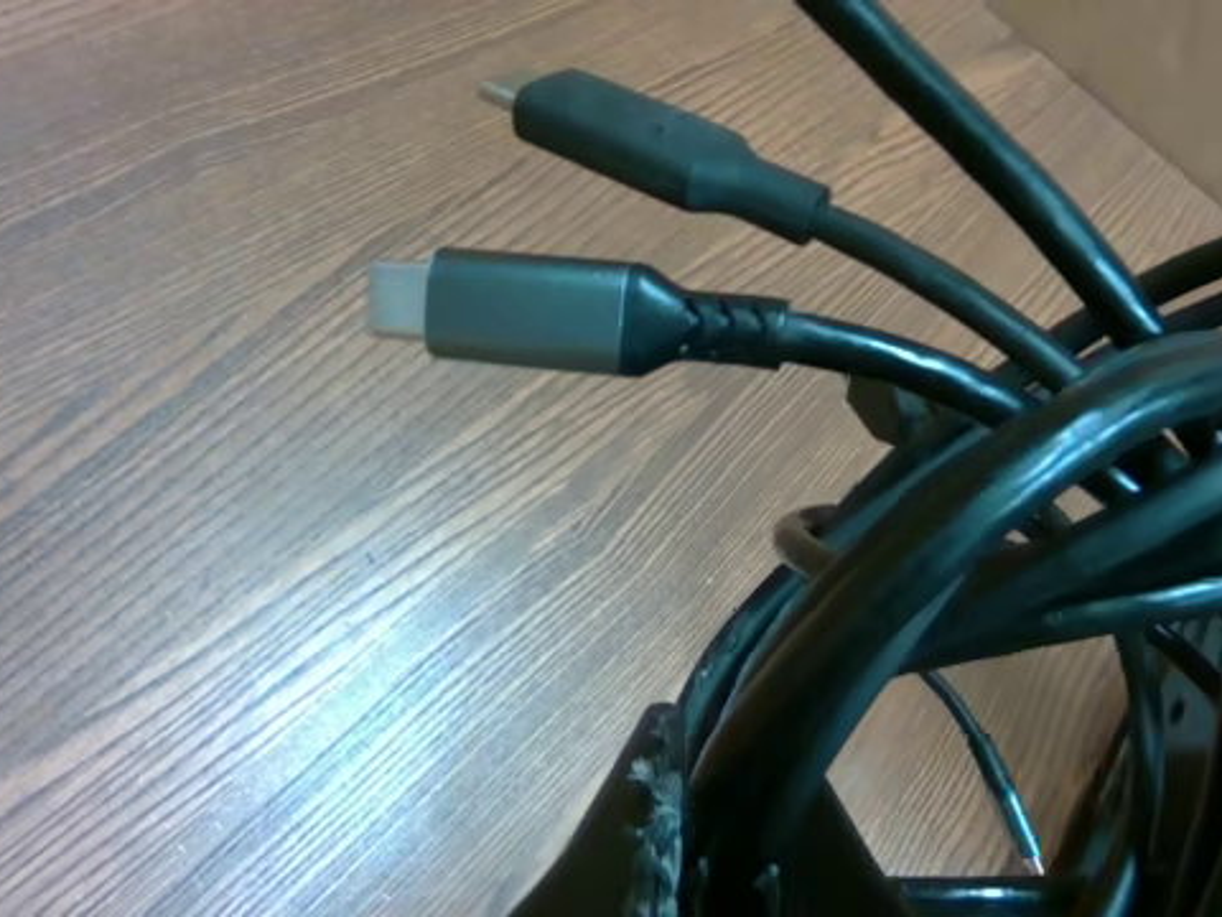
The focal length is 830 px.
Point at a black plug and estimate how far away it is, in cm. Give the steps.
Pixel: (635, 133)
Edges: (652, 198), (686, 112)
Apparent span = sqrt((686 - 652)^2 + (198 - 112)^2) = 92 px
True span: about 1.1 cm
Distance = focal length * true span / apparent span = 830 * 1.1 / 92 = 9.9 cm
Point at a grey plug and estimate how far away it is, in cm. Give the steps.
Pixel: (495, 301)
Edges: (571, 371), (581, 259)
Apparent span = sqrt((581 - 571)^2 + (371 - 259)^2) = 112 px
True span: about 1.3 cm
Distance = focal length * true span / apparent span = 830 * 1.3 / 112 = 9.6 cm
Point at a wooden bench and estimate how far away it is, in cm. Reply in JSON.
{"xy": [202, 612], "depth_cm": 34.5}
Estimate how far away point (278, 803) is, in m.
0.325
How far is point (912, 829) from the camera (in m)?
0.407
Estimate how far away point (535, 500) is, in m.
0.415
